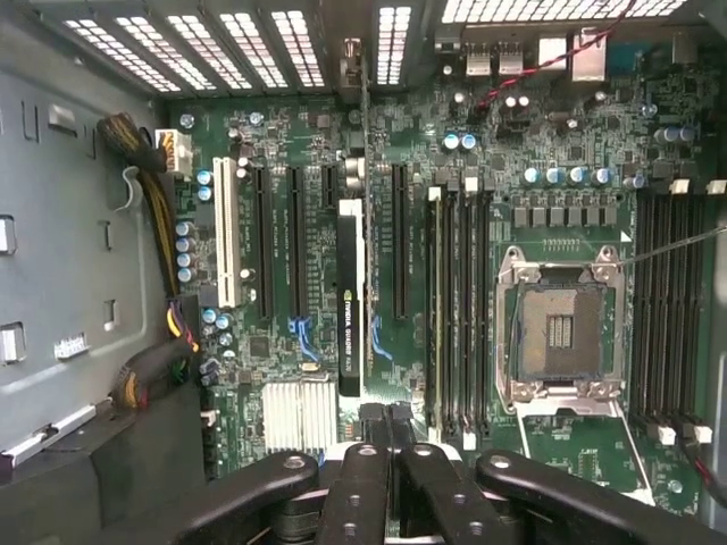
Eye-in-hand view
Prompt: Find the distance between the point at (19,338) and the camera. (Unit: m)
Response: 0.159 m

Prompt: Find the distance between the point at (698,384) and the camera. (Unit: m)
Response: 0.266 m

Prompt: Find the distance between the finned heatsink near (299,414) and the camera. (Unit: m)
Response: 0.273 m

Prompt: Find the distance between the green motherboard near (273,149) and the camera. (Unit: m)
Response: 0.263 m

